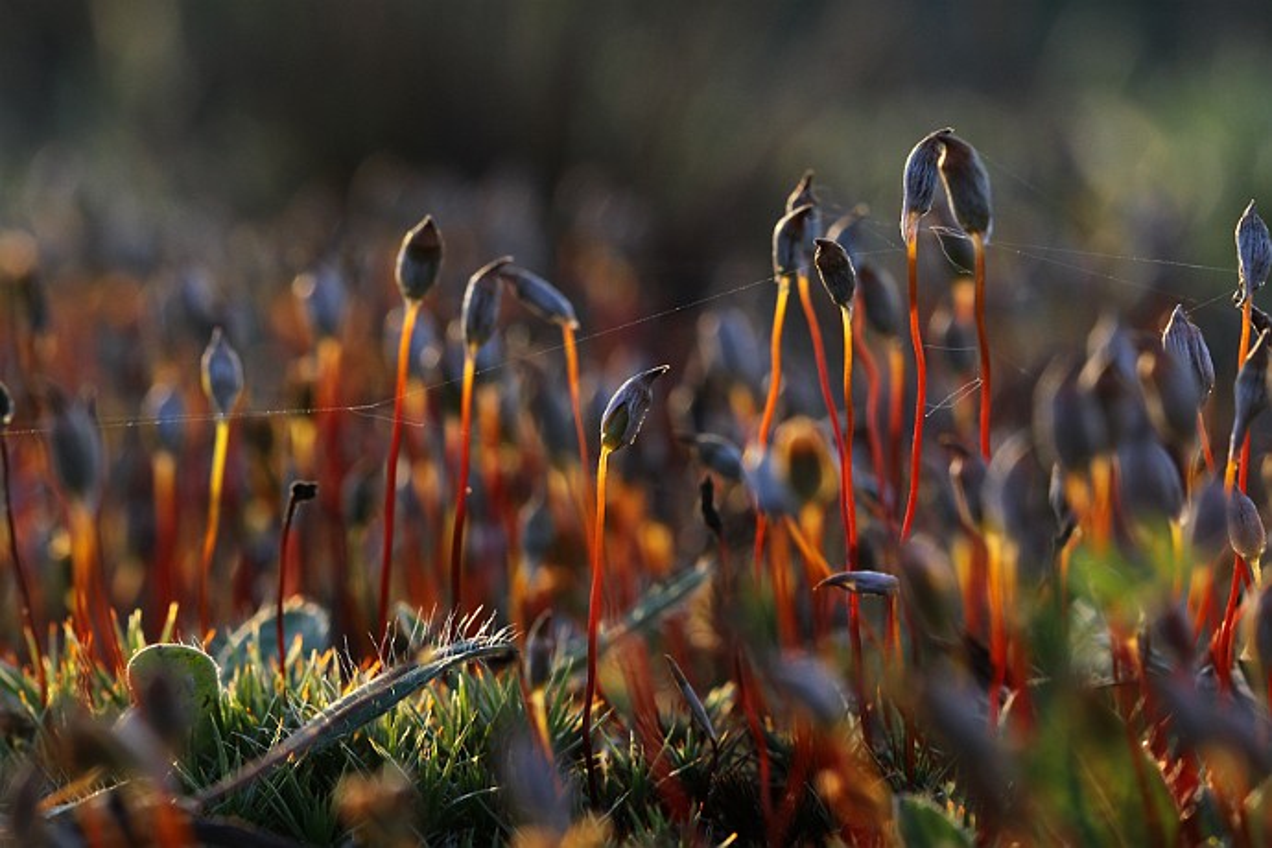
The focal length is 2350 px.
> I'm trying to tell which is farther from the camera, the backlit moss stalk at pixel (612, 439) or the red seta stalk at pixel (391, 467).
red seta stalk
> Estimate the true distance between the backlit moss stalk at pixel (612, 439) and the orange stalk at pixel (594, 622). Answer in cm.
1.1
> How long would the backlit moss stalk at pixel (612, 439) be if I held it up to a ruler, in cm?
2.5
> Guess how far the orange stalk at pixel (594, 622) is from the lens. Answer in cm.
14.1
